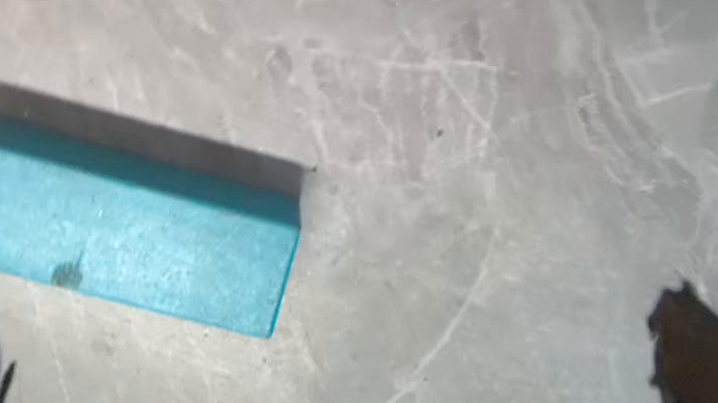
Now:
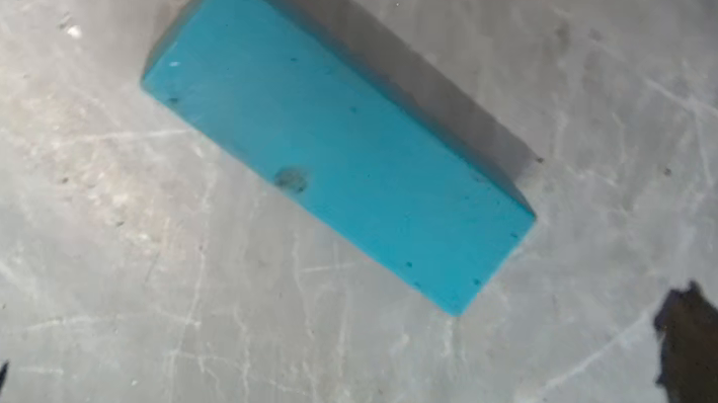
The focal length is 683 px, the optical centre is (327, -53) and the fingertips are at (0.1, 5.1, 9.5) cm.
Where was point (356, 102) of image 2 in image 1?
[91, 193]
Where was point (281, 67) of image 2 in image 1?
[17, 189]
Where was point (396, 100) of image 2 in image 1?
[137, 175]
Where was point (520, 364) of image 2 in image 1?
[385, 355]
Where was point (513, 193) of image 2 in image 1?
[280, 212]
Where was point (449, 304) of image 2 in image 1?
[260, 330]
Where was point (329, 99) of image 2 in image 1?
[69, 199]
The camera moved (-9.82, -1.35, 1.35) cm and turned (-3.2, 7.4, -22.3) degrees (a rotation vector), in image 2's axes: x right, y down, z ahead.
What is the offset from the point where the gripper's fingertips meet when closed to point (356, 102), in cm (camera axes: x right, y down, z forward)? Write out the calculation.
Same point in image 1: (91, 193)
Lens distortion: small
Without the rotation = (91, 193) rotated by (3.2, -7.4, 22.3) degrees = (-81, 36)
Parallax in x = -81 - 356 = -437 px
Pixels from centre = -81 - 327 = -408 px
Depth = (focal length * move right - pixels from centre * move ahead) / parallax = (683 * (-9.82) - (-408) * 1.35) / (-437) = (-6707.06 - (-550.8)) / (-437) = -6156.26 / (-437) = 14.1 cm
Right of the camera ≈ 0.6 cm
Down from the camera ≈ 3.0 cm
Offset = (right, down, depth) - fingertips = (0.6, 3.0, 14.1) - (0.1, 5.1, 9.5) = (0.5, -2.1, 4.6) cm
Would the fingertips close on that exact spot? no
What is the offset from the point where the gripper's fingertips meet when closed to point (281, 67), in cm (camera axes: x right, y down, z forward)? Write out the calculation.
Same point in image 1: (17, 189)
Lens distortion: small
Without the rotation = (17, 189) rotated by (3.2, -7.4, 22.3) degrees = (-158, 4)
Parallax in x = -158 - 281 = -439 px
Pixels from centre = -158 - 327 = -485 px
Depth = (focal length * move right - pixels from centre * move ahead) / parallax = (683 * (-9.82) - (-485) * 1.35) / (-439) = (-6707.06 - (-654.75)) / (-439) = -6052.31 / (-439) = 13.8 cm
Right of the camera = (x - centre x) * depth / focal length = (281 - 327) * 13.8 / 683 = -0.9 cm
Down from the camera = (y - centre y) * depth / focal length = (67 - (-53)) * 13.8 / 683 = 2.4 cm
Offset = (right, down, depth) - fingertips = (-0.9, 2.4, 13.8) - (0.1, 5.1, 9.5) = (-1.0, -2.7, 4.3) cm
Would the fingertips close on that exact spot? no
